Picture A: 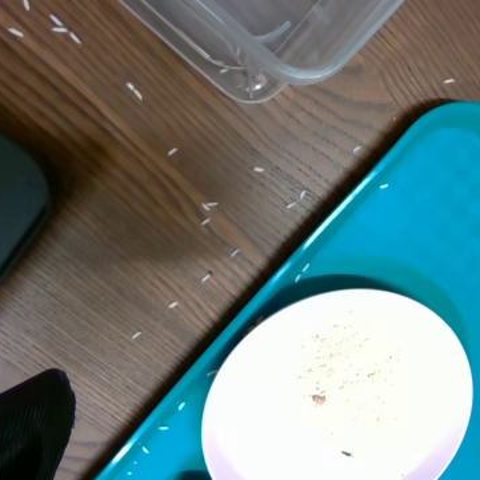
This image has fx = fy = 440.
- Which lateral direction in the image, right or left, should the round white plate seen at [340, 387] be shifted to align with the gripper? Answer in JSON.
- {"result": "left"}
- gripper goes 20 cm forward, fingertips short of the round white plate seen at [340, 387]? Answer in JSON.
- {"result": false}
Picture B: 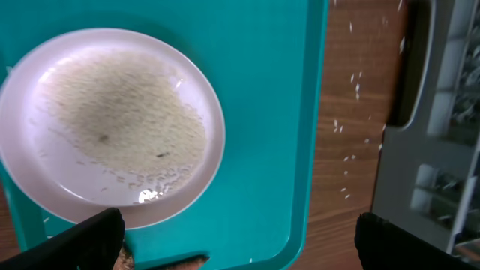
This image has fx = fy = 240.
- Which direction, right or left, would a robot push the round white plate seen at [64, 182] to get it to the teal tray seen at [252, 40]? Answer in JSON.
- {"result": "right"}
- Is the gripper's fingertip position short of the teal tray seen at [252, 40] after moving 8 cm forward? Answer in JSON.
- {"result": true}
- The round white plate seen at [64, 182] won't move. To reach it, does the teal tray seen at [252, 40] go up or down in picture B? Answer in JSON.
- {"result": "down"}
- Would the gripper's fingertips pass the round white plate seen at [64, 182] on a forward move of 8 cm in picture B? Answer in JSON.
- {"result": false}
